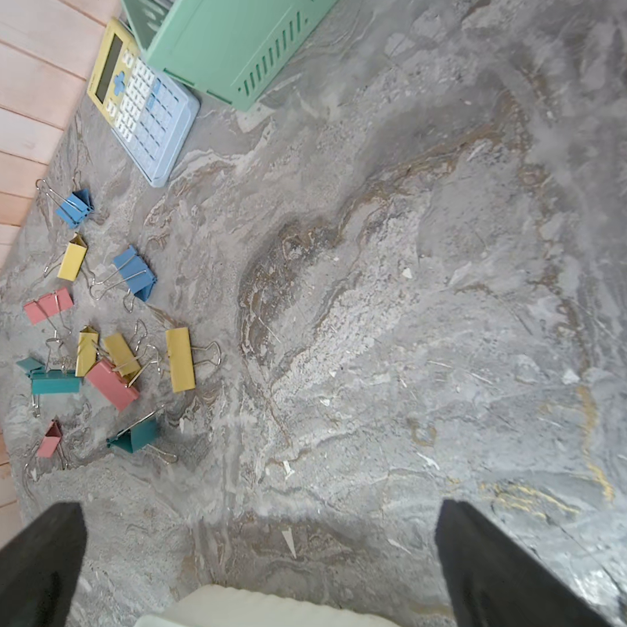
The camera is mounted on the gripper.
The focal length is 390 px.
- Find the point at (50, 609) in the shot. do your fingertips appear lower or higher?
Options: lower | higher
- higher
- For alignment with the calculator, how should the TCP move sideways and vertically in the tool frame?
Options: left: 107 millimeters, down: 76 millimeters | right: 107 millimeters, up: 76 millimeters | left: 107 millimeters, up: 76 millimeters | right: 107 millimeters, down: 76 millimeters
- left: 107 millimeters, up: 76 millimeters
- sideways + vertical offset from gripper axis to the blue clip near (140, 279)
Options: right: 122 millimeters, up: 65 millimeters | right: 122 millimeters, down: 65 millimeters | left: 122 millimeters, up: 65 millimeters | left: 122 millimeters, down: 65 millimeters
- left: 122 millimeters, down: 65 millimeters
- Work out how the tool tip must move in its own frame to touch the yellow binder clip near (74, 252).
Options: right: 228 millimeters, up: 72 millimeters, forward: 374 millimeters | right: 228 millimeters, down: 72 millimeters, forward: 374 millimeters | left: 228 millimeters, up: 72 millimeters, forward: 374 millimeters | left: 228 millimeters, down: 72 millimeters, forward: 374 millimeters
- left: 228 millimeters, down: 72 millimeters, forward: 374 millimeters
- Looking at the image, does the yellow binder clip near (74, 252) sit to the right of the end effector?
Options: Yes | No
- No
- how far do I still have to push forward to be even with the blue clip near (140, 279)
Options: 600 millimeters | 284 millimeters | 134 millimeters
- 284 millimeters
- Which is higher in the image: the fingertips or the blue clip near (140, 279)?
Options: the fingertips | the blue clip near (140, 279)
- the blue clip near (140, 279)
